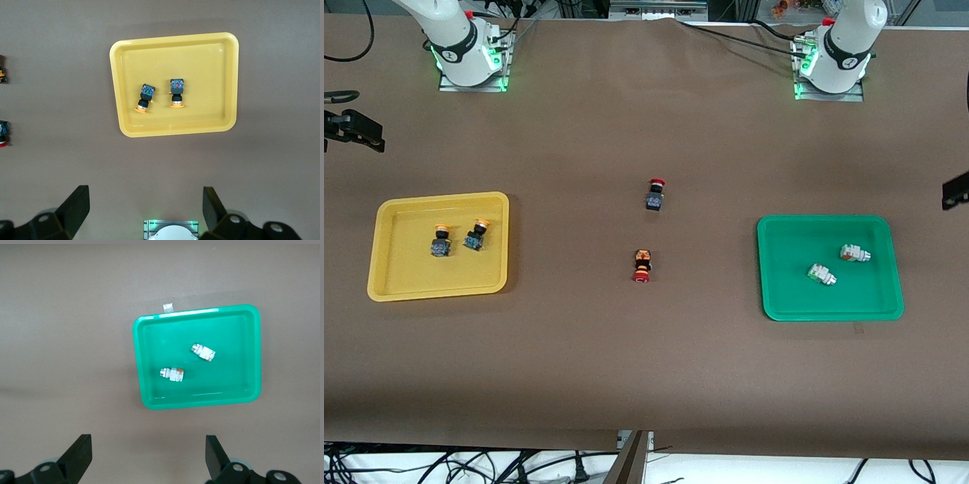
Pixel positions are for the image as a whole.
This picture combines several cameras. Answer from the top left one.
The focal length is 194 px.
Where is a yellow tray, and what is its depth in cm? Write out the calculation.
Pixel: (220, 70)
Edge pixels: (114, 89), (237, 80)
Apparent span = sqrt((237 - 114)^2 + (89 - 80)^2) = 123 px
True span: about 33.6 cm
Depth = focal length * true span / apparent span = 194 * 33.6 / 123 = 53.0 cm
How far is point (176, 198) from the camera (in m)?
0.659
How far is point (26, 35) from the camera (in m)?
0.515
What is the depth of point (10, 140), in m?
0.604
